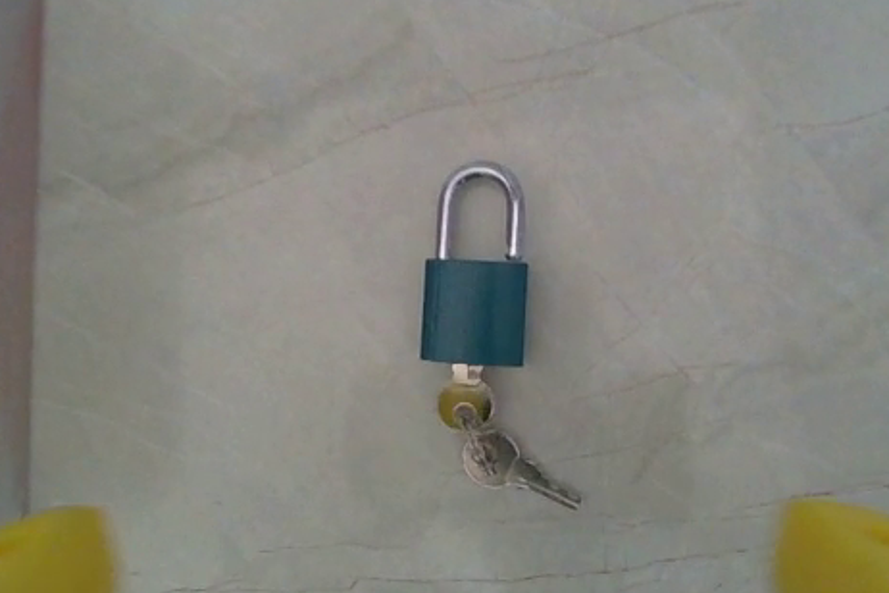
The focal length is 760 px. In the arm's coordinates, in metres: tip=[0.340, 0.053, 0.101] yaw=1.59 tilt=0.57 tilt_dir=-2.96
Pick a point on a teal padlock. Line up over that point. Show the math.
Teal padlock: pixel (476, 301)
Spot straight below the gripper: (477, 441)
Offset right in the image: about 0.001 m
Offset up in the image: about 0.033 m
Image right, in the arm's axes = (cos(yaw), sin(yaw)) = (cos(1.59), sin(1.59)) = (-0.019, 1.000)
Image up, in the arm's axes = (-sin(yaw), cos(yaw)) = (-1.000, -0.019)
Move = offset right * image right + offset up * image up = 0.001 * (-0.019, 1.000) + 0.033 * (-1.000, -0.019) = (-0.033, 0.000) m
Target = tip + move = (0.340, 0.053) + (-0.033, 0.000) = (0.307, 0.053) m
Length of the move = sqrt((-0.033)^2 + 0.000^2) = 0.033 m
Already lined up (within 0.02 m)? 0.033 >= 0.02, so no
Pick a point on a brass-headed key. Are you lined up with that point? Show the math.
Brass-headed key: pixel (466, 405)
Spot straight below the gripper: (477, 441)
Offset right in the image: about -0.003 m
Offset up in the image: about 0.009 m
Image right, in the arm's axes = (cos(yaw), sin(yaw)) = (cos(1.59), sin(1.59)) = (-0.019, 1.000)
Image up, in the arm's axes = (-sin(yaw), cos(yaw)) = (-1.000, -0.019)
Move = offset right * image right + offset up * image up = -0.003 * (-0.019, 1.000) + 0.009 * (-1.000, -0.019) = (-0.009, -0.003) m
Target = tip + move = (0.340, 0.053) + (-0.009, -0.003) = (0.331, 0.050) m
Length of the move = sqrt((-0.009)^2 + (-0.003)^2) = 0.009 m
Lined up (within 0.02 m)? 0.009 < 0.02, so yes
